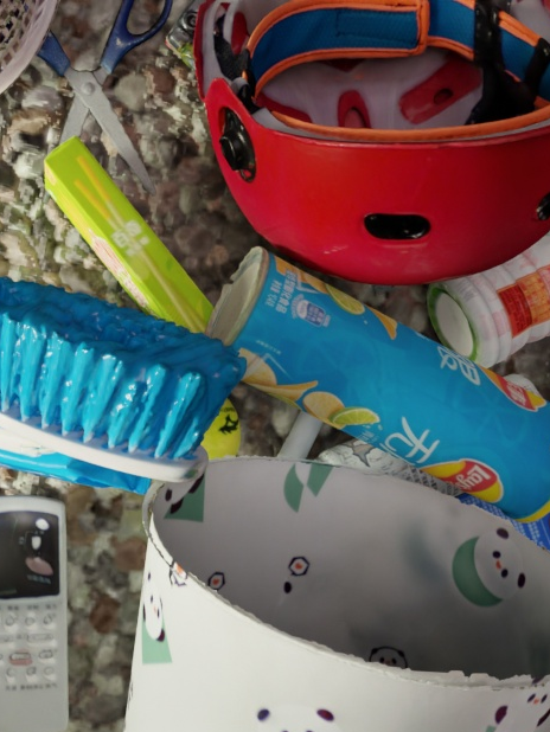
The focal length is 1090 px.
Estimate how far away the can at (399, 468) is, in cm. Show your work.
Edge pixels: (318, 461), (525, 376)
Physical span ≈ 14.0 cm
Span in the image = √((525 − 318)² + (461 − 376)²) = 224 px
Depth = focal length × physical span / span in the image = 1090 × 14.0 / 224 = 68.1 cm
